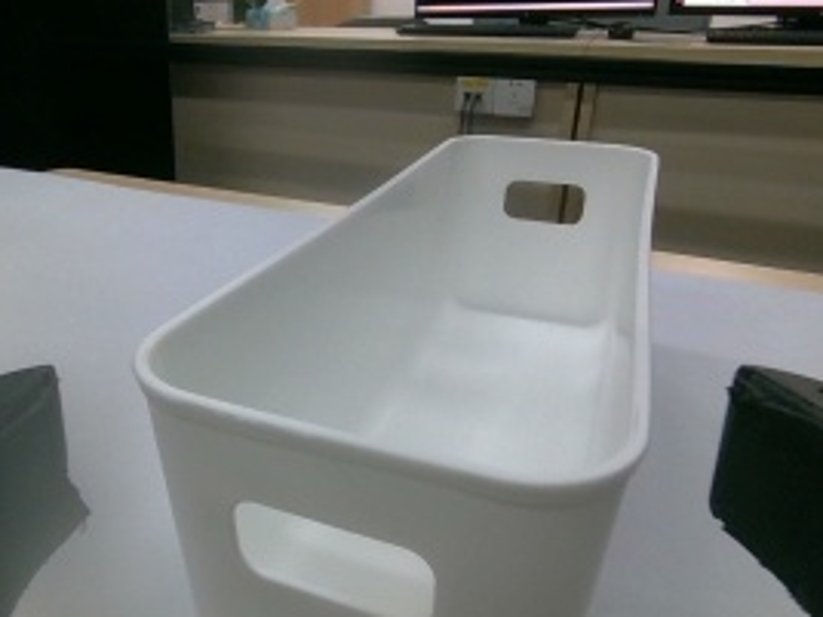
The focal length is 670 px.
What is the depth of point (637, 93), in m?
1.363
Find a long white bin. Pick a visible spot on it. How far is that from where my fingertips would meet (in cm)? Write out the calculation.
Where the fingertips would meet: pixel (380, 381), depth ≈ 11.2 cm
Long white bin: pixel (397, 391), depth ≈ 29.6 cm
Ahead = object depth - fingertip depth = 29.6 - 11.2 = 18.4 cm
Right of the fingertips ≈ 2.2 cm
Down from the fingertips ≈ 1.5 cm
Straight-line distance = √(ahead² + right² + down²) = √(18.4² + 2.2² + 1.5²) = 18.6 cm
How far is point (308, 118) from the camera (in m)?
1.671
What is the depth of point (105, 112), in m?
1.512
